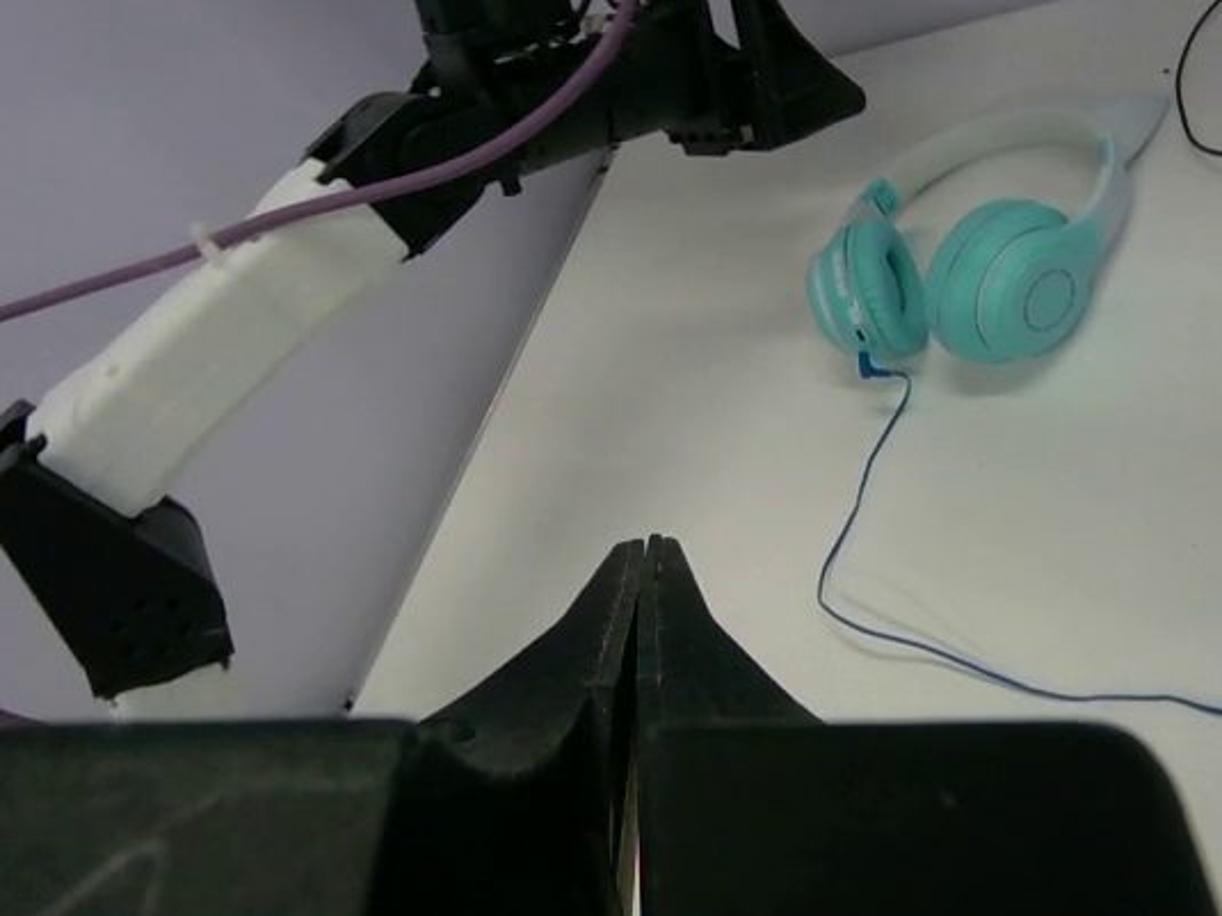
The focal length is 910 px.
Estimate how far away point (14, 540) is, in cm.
36.8
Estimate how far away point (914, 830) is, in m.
0.031
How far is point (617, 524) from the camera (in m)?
0.671
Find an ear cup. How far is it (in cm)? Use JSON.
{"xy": [1013, 272], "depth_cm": 44.5}
